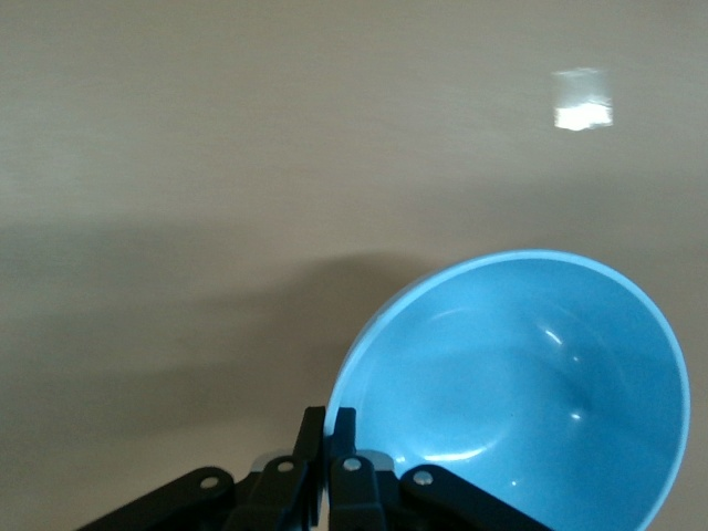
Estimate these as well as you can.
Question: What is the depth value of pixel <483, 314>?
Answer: 16.7cm

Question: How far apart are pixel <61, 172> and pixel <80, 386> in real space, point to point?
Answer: 11.2cm

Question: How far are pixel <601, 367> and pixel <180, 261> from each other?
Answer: 19.9cm

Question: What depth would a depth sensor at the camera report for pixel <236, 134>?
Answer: 21.5cm

